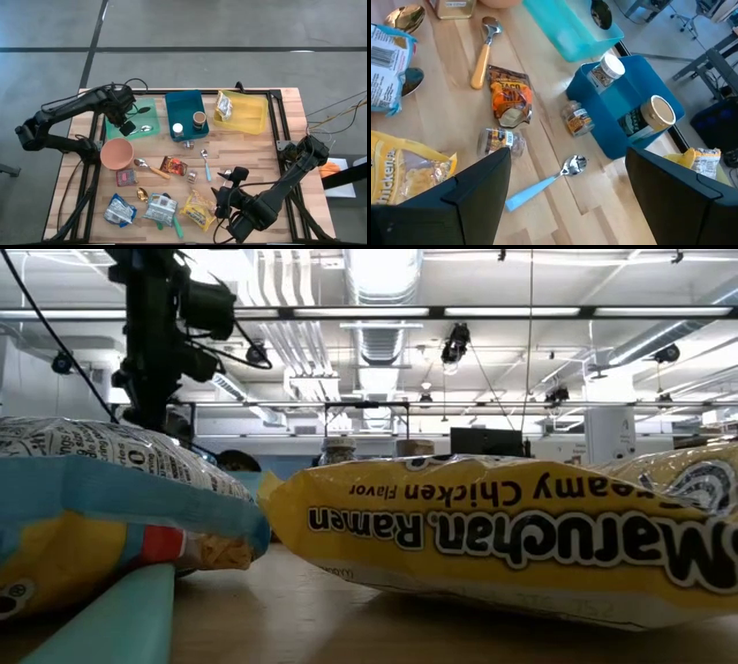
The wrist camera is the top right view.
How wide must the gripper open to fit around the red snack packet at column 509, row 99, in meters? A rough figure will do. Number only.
0.07
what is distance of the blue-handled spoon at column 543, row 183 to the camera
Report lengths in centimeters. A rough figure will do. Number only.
32
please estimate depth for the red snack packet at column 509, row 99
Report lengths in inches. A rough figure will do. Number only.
13
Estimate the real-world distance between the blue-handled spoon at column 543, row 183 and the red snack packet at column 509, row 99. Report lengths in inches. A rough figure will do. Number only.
5
